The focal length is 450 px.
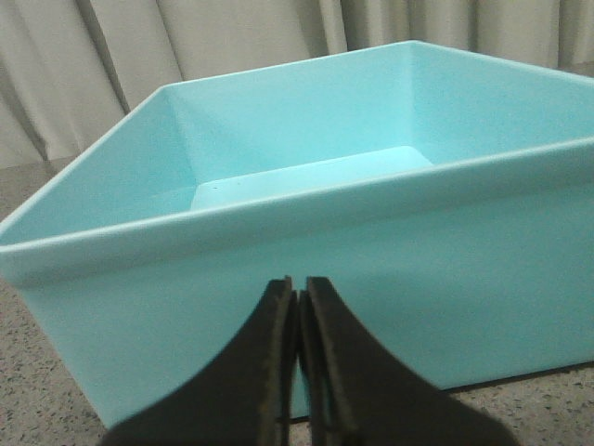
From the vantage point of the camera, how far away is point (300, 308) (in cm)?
12.0

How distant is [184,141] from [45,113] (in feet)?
1.04

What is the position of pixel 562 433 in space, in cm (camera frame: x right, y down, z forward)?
(9.5, 8.3, 16.4)

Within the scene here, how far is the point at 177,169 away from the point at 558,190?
31.2 centimetres

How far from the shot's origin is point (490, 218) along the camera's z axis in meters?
0.15

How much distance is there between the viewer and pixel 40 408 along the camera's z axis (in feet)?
0.71

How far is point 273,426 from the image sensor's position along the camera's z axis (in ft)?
0.20

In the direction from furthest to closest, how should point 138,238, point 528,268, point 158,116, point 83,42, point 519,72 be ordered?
point 83,42 > point 158,116 > point 519,72 > point 528,268 > point 138,238

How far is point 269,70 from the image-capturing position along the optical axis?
420 millimetres

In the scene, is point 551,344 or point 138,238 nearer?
point 138,238

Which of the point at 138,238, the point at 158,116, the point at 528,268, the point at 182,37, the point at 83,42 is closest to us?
the point at 138,238

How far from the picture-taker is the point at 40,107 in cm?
62.4

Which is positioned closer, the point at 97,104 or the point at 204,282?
the point at 204,282

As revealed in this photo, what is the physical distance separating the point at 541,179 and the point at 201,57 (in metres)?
0.57

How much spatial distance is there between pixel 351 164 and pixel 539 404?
0.934 ft

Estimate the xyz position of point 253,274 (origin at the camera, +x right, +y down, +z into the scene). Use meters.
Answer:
(-0.015, 0.024, 0.151)

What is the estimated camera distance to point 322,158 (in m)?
0.46

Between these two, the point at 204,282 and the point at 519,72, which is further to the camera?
the point at 519,72

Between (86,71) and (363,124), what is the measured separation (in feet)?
1.27

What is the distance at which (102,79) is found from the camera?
614mm

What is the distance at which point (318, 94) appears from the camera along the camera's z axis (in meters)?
0.43

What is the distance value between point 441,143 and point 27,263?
0.32m

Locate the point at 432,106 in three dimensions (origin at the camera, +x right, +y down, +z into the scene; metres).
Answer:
(0.114, -0.081, 0.384)
